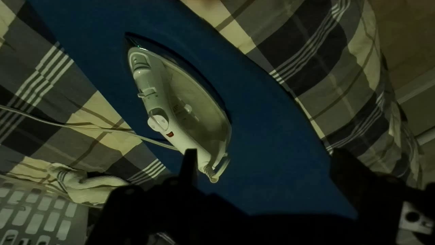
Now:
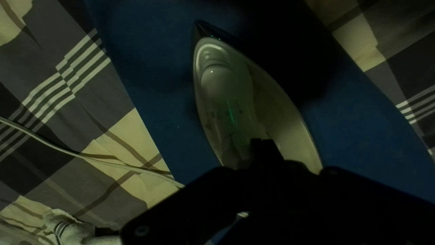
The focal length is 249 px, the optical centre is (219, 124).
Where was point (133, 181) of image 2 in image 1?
[107, 138]
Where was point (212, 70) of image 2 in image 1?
[139, 71]
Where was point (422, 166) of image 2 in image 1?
[291, 108]
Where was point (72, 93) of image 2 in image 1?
[51, 84]
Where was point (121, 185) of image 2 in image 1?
[100, 141]
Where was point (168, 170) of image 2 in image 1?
[130, 128]
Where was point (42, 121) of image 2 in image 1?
[33, 105]
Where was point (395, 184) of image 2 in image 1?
[277, 121]
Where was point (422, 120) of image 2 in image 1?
[287, 80]
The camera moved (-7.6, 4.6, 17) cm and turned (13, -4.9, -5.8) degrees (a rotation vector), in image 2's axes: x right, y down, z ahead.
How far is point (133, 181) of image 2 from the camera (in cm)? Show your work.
Match in image 1: (107, 138)
Lens distortion: small
Without the rotation = (107, 138) rotated by (-13, 4.9, 5.8) degrees = (125, 184)
Shift in x = 125 − 133 = -8 px, too small to triangulate
Estimated depth ≈ 40.2 cm
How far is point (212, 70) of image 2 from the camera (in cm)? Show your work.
Match in image 1: (139, 71)
Lens distortion: small
Without the rotation = (139, 71) rotated by (-13, 4.9, 5.8) degrees = (166, 122)
Shift in y = 122 − 70 = 52 px
Pixels from centre = 122 − 124 = -2 px
Depth = (focal length × move down − pixels from centre × move ahead) / shift = (249 × 4.6 − (-2) × 17) / 52 = (1145.4 − (-34)) / 52 = 1179.4 / 52 = 22.7 cm
